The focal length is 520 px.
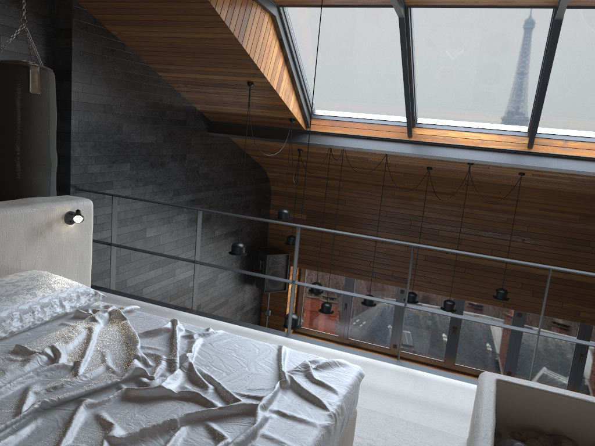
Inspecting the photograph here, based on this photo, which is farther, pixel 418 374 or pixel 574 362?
pixel 574 362

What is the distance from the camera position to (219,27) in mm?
4516

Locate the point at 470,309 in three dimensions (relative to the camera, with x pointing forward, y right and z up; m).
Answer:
(8.67, 2.92, -1.48)

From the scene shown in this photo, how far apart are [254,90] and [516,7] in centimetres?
270

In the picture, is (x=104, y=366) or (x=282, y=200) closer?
(x=104, y=366)

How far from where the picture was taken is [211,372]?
7.16ft

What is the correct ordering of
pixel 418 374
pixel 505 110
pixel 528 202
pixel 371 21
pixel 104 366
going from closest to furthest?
1. pixel 104 366
2. pixel 418 374
3. pixel 371 21
4. pixel 505 110
5. pixel 528 202

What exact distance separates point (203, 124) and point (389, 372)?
172 inches

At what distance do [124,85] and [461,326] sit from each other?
6561mm

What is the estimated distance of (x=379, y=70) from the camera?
5.65 meters

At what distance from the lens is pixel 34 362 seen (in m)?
2.09

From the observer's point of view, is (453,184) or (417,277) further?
(417,277)

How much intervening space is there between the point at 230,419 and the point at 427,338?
7.70 m

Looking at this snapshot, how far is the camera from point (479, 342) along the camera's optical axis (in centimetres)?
870

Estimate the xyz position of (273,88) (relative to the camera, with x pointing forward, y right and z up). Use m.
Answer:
(5.51, -0.26, 1.43)

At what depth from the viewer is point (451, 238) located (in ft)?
26.8

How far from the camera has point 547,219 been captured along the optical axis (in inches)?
297

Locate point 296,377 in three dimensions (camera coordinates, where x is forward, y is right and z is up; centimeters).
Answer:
(221, -1, -67)

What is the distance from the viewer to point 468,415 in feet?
10.6

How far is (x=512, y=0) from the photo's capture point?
4321 millimetres

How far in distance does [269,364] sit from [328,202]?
6657 millimetres

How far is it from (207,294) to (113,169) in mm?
2838

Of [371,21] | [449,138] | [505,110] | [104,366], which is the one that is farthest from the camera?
[449,138]
